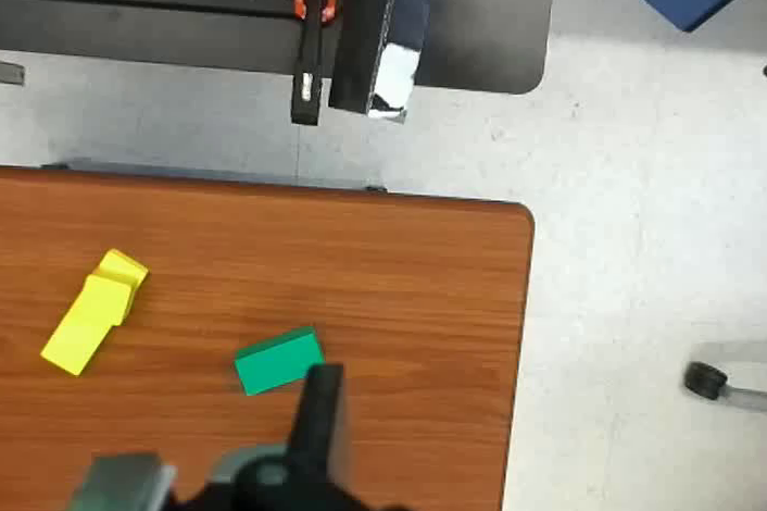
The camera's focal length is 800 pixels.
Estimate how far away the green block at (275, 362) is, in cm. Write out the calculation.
True size ≈ 5.9 cm
Edge pixels: (239, 376), (318, 346)
Size in the image = sqrt((318 - 239)^2 + (376 - 346)^2) = 85 px
Depth = focal length * true size / size in the image = 800 * 5.9 / 85 = 55.5 cm
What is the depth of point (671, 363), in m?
1.433
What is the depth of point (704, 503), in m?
1.513
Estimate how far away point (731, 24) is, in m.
1.315
